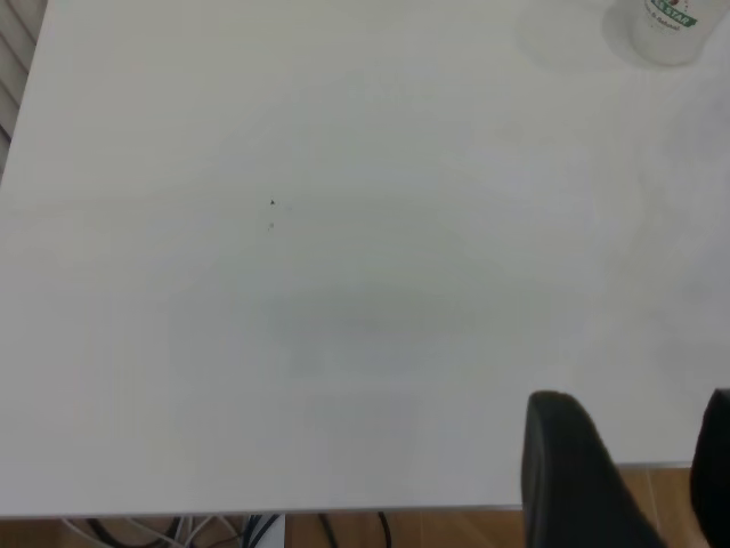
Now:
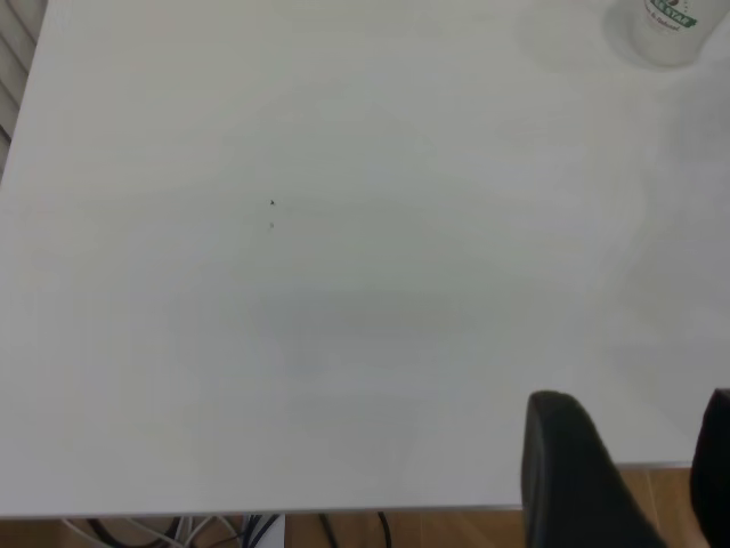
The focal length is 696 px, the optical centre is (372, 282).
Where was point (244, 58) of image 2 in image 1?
[244, 58]
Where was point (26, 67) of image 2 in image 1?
[26, 67]
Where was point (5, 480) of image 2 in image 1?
[3, 479]
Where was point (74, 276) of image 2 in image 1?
[73, 276]
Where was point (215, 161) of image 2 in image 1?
[214, 161]
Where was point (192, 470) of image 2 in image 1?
[190, 470]
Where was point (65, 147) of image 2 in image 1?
[64, 147]
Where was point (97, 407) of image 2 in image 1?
[96, 406]
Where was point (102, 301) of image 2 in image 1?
[101, 301]
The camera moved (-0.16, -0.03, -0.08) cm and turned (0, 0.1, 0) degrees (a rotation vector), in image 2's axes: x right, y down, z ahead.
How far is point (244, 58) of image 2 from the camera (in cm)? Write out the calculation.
In image 1: (244, 58)
Lens distortion: small
Corrected for the turn = (244, 58) rotated by (0, -0.1, 0) degrees = (243, 58)
Parallax in x = 243 - 244 = -1 px, too small to triangulate
Depth by eye ≈ 62.2 cm
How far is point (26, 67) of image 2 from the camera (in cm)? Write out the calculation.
In image 1: (26, 67)
Lens distortion: small
Corrected for the turn = (26, 67) rotated by (0, -0.1, 0) degrees = (24, 67)
Parallax in x = 24 - 26 = -2 px, too small to triangulate
Depth by eye ≈ 63.5 cm
